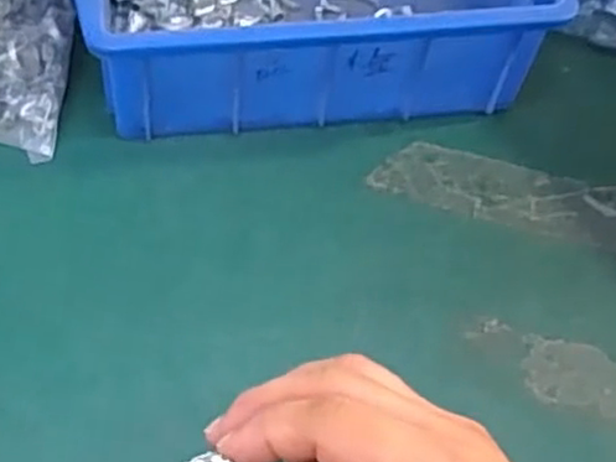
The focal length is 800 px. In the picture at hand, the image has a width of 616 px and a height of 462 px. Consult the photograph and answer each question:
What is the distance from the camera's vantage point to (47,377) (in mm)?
332

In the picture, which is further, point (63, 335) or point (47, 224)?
point (47, 224)

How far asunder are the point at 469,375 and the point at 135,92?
0.684ft

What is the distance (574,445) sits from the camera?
1.138 feet

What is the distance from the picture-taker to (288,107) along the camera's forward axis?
42.9 cm

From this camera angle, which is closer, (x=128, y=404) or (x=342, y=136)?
(x=128, y=404)

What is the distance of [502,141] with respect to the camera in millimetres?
454

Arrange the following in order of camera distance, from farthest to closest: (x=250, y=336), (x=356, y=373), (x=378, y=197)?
(x=378, y=197) > (x=250, y=336) > (x=356, y=373)

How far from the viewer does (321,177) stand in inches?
16.65

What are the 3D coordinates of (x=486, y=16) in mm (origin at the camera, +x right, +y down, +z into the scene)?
(84, -102, 405)

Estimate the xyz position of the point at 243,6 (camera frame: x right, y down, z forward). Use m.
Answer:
(-0.040, -0.135, 0.490)

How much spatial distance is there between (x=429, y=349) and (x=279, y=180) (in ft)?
0.39

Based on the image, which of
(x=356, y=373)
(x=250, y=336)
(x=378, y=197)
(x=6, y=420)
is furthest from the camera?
(x=378, y=197)

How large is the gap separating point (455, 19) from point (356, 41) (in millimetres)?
48

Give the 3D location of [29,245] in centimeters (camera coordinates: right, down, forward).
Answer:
(-13.3, 0.7, 37.2)

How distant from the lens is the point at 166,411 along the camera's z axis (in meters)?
0.33

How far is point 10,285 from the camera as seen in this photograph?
0.36 metres

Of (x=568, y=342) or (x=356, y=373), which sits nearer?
(x=356, y=373)

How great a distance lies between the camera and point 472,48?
0.42 m

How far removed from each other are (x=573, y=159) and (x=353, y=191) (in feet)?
0.41

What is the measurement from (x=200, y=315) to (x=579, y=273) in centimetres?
18.3

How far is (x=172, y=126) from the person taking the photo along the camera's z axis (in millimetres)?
425

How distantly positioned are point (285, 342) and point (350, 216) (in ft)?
0.26
